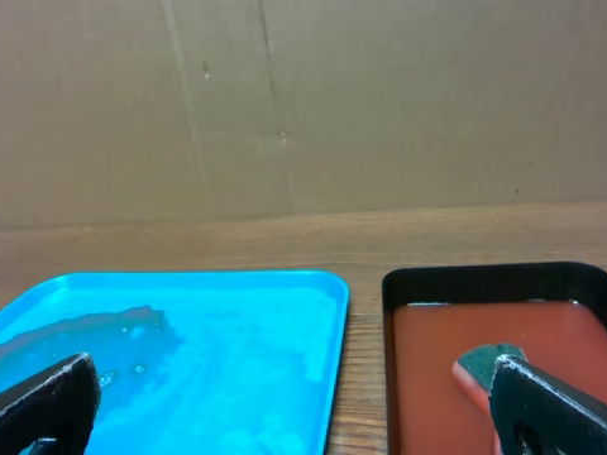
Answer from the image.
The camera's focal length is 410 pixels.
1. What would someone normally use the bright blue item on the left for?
Holding or carrying things
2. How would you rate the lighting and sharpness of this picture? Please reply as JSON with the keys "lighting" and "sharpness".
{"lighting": "bright enough to see everything clearly", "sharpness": "slightly soft"}
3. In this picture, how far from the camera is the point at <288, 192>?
65.4 cm
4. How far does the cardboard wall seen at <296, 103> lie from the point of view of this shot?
59.3 cm
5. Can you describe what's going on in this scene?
A bright blue tray and a black-rimmed tray with a reddish-brown base sit side by side on a wooden surface, with a plain brownish panel behind them. Dark gripper fingers reach in from the lower left and lower right corners. Near the right finger, a small pinkish-red object with a dark green end rests in the black-rimmed tray.
